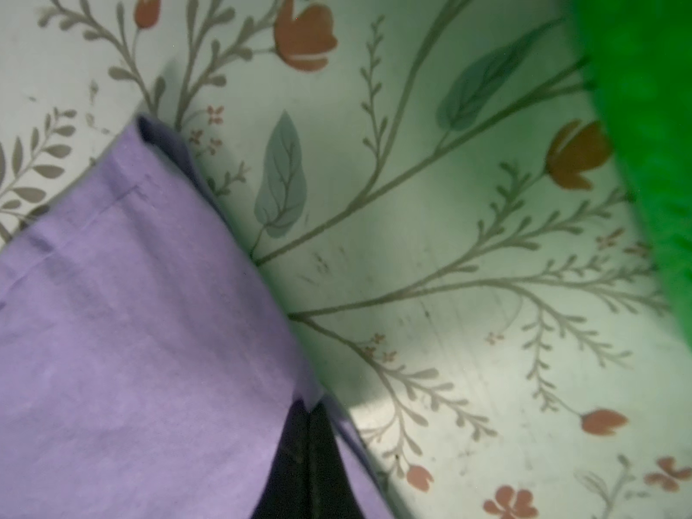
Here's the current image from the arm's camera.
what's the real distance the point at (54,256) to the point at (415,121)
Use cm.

11.9 cm

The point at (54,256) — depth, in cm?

8.4 cm

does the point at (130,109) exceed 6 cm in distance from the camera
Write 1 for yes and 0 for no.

1

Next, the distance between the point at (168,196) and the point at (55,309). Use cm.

5.8 cm

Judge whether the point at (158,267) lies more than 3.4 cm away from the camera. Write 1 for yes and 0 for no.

1

